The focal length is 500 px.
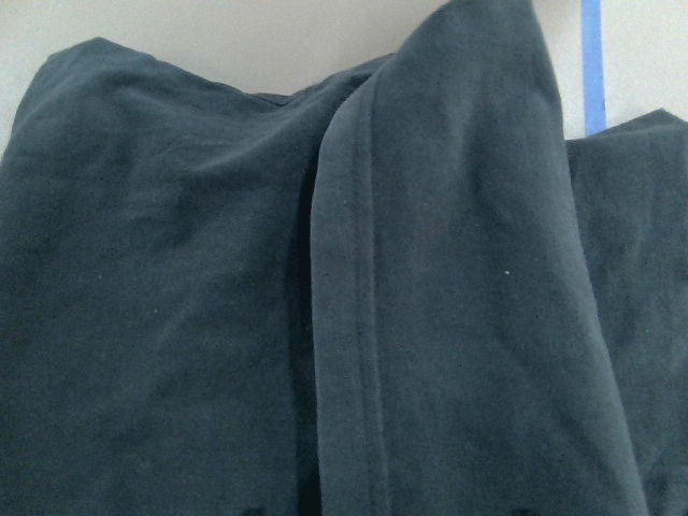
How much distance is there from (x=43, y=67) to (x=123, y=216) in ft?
0.285

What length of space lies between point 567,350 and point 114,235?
0.172 meters

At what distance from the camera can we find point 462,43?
0.539ft

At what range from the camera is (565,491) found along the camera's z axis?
154 millimetres

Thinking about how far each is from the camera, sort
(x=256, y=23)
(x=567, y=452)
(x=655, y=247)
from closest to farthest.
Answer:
1. (x=567, y=452)
2. (x=655, y=247)
3. (x=256, y=23)

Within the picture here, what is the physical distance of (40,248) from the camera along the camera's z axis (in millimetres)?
198

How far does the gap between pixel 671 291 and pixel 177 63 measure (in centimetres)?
24.9

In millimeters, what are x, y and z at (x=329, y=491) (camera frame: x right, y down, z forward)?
(-5, 74, 156)

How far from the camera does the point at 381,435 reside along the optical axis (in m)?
0.162

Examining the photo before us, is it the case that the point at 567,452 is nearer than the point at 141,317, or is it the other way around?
the point at 567,452

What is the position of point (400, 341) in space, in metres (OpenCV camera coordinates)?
(0.019, 0.029, 0.168)

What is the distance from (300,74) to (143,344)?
14.7 cm

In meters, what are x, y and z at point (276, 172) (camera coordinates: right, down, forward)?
(-0.026, -0.032, 0.189)

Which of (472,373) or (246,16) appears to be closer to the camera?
(472,373)

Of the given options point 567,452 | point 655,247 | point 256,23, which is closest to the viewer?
point 567,452

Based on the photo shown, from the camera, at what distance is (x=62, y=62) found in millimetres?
220

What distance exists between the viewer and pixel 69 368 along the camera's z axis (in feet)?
0.607

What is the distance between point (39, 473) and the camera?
171 mm

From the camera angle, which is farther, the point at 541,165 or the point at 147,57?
the point at 147,57

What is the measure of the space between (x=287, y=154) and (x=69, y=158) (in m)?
0.093

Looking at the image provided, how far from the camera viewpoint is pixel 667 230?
0.688 ft

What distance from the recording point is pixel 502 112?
168 mm

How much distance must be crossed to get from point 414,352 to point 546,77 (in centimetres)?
10.5
